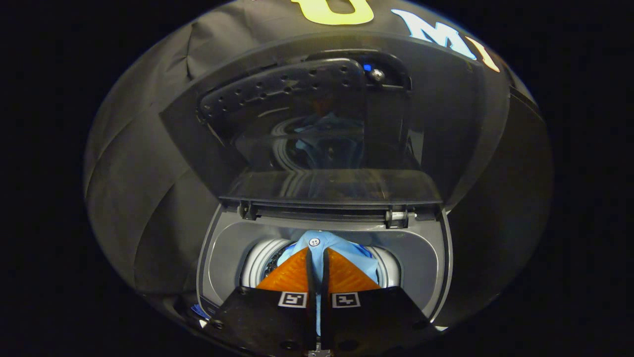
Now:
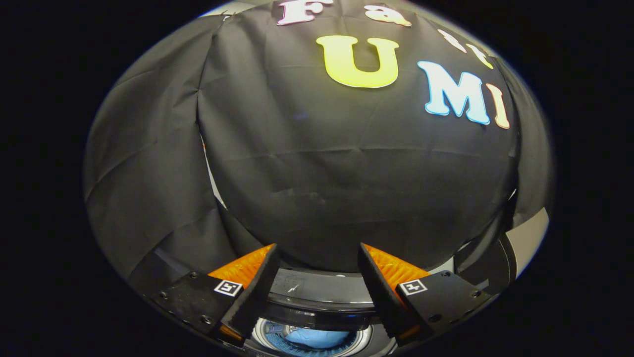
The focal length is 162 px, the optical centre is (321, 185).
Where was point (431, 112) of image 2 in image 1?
[415, 42]
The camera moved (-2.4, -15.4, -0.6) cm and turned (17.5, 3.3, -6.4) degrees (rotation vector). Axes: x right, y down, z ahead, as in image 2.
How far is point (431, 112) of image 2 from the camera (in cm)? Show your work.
In image 1: (415, 42)
Lens distortion: too large to triangulate
Estimated depth ≈ 47.7 cm
